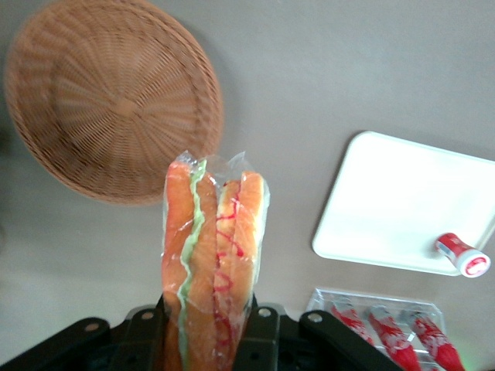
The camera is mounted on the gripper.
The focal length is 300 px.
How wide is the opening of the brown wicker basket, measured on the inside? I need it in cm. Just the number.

27.5

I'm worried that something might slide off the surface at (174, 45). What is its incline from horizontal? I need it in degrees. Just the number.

60

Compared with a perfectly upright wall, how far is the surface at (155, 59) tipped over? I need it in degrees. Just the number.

85

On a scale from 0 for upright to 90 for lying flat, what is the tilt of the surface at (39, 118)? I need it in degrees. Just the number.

34

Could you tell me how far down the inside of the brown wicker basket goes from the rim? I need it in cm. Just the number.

4.2

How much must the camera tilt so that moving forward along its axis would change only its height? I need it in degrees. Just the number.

23

